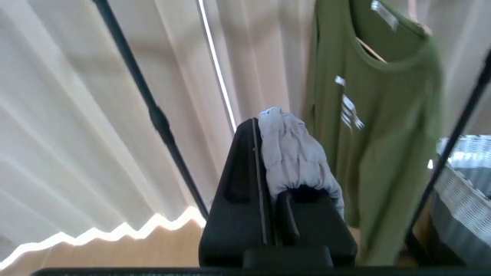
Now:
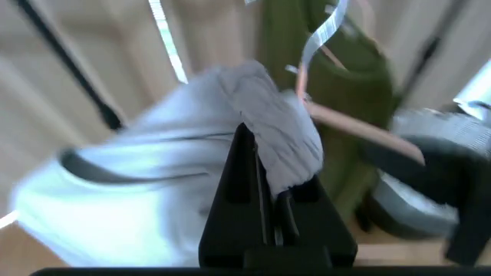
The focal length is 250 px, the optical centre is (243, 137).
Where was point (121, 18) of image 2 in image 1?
[177, 42]
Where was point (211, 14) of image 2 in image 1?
[257, 37]
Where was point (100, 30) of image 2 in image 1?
[158, 53]
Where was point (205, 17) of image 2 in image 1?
[252, 40]
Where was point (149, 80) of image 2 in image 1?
[197, 102]
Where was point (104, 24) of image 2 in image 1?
[162, 48]
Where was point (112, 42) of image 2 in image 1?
[167, 65]
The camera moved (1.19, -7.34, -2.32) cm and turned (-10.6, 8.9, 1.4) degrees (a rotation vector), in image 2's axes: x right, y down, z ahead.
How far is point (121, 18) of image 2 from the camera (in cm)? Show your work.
In image 1: (177, 42)
Lens distortion: small
Corrected for the turn = (177, 42) rotated by (10.6, -8.9, -1.4) degrees = (121, -21)
Parallax in y = -21 − 18 = -39 px
Pixels from centre = -21 − 137 = -158 px
Depth = (focal length × move down − pixels from centre × move ahead) / parallax = (250 × (-7.34) − (-158) × (-2.32)) / (-39) = (-1835 − 366.56) / (-39) = -2201.56 / (-39) = 56.5 cm
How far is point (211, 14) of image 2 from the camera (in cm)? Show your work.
In image 1: (257, 37)
Lens distortion: small
Corrected for the turn = (257, 37) rotated by (10.6, -8.9, -1.4) degrees = (214, -22)
Parallax in y = -22 − 14 = -36 px
Pixels from centre = -22 − 137 = -159 px
Depth = (focal length × move down − pixels from centre × move ahead) / parallax = (250 × (-7.34) − (-159) × (-2.32)) / (-36) = (-1835 − 368.88) / (-36) = -2203.88 / (-36) = 61.2 cm
